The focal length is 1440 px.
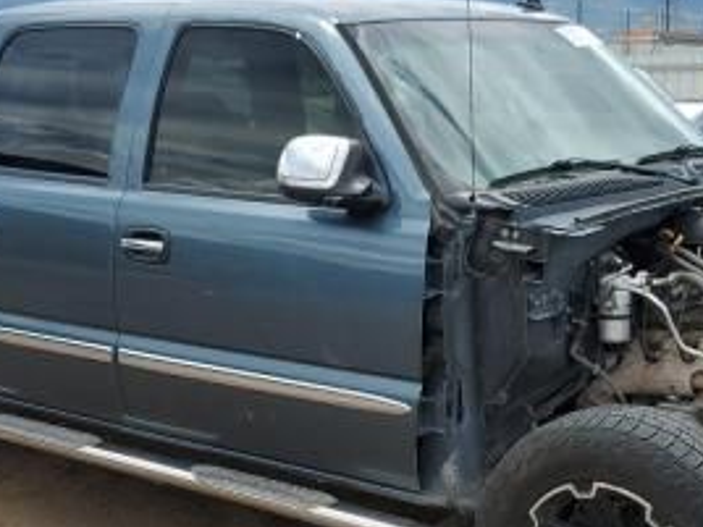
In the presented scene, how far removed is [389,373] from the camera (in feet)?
13.4

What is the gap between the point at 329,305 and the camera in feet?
13.6

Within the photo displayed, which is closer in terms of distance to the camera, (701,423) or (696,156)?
(701,423)

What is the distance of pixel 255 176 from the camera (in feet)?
14.7

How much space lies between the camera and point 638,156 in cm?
469

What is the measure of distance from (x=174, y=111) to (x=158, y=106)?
0.07 m

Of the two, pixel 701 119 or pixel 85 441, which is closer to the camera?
pixel 85 441

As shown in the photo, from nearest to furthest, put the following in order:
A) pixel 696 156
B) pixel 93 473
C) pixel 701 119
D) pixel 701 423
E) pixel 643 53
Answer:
pixel 701 423
pixel 696 156
pixel 93 473
pixel 701 119
pixel 643 53

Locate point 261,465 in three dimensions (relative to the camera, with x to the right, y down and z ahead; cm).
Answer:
(-29, 64, 455)

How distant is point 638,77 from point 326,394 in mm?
1864

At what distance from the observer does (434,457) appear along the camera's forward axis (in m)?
4.12

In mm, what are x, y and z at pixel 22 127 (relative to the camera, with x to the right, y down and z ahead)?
(-1170, -482, 5178)

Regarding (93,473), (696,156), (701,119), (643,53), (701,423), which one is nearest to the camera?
(701,423)

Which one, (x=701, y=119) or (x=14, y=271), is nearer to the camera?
(x=14, y=271)

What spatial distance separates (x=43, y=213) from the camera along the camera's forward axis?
16.2ft

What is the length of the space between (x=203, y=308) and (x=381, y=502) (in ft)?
3.13

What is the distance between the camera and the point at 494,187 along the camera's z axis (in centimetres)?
413

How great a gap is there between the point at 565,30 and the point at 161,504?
2365 mm

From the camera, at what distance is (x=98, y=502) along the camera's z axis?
5.67m

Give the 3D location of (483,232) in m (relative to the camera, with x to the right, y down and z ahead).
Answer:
(0.36, -0.08, 3.96)

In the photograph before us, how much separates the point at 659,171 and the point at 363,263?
3.55 ft

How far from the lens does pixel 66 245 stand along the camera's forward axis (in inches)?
191

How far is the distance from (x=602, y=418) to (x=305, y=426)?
992 mm
